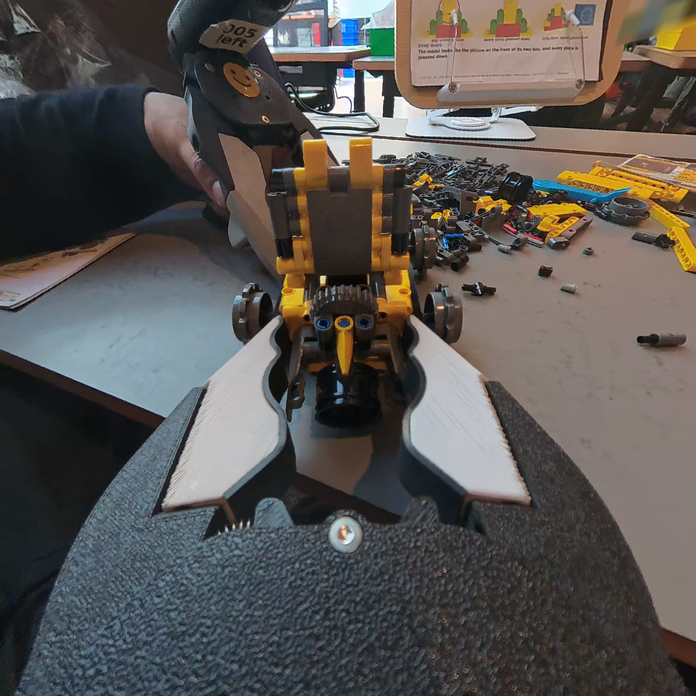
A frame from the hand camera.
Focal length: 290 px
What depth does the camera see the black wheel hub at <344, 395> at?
118 millimeters

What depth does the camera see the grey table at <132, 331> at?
200 millimeters

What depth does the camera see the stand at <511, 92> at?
423 millimeters

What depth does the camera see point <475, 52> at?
416 millimeters

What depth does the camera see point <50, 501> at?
225 millimeters

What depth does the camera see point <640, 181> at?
320 millimeters

